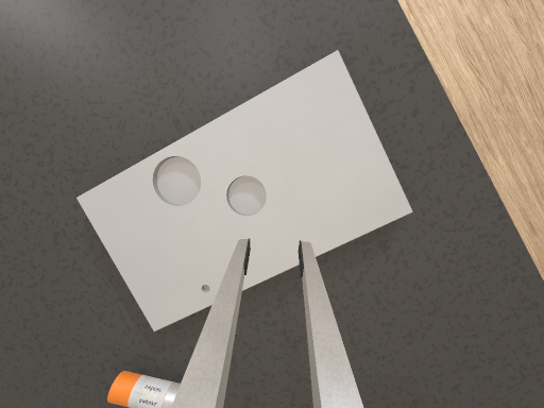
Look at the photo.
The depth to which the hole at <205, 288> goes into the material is 5 millimetres.
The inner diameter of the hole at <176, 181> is 35 millimetres.
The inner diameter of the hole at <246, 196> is 28 millimetres.
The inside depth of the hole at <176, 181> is 5 millimetres.
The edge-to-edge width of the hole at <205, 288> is 6 millimetres.
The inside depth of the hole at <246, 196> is 6 millimetres.
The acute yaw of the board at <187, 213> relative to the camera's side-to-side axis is 27 deg.
